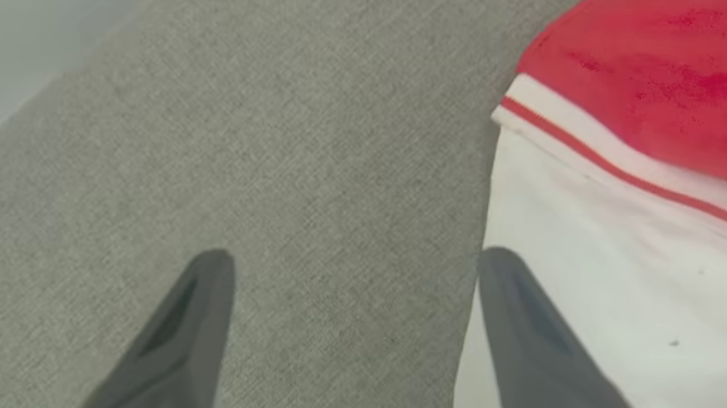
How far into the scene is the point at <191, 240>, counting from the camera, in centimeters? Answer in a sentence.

From the viewpoint of this photo, the point at <191, 240> is 24 centimeters away.

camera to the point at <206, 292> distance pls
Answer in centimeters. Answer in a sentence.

Measured from the camera, the point at <206, 292> is 9 centimeters away.

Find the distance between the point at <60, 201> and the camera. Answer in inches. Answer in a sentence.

The z-distance from the camera to the point at <60, 201> is 10 inches.

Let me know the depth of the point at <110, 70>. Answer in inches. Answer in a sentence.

The point at <110, 70> lies at roughly 11 inches from the camera.

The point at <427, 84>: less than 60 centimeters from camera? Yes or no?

yes

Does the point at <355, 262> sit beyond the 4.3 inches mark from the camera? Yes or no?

yes

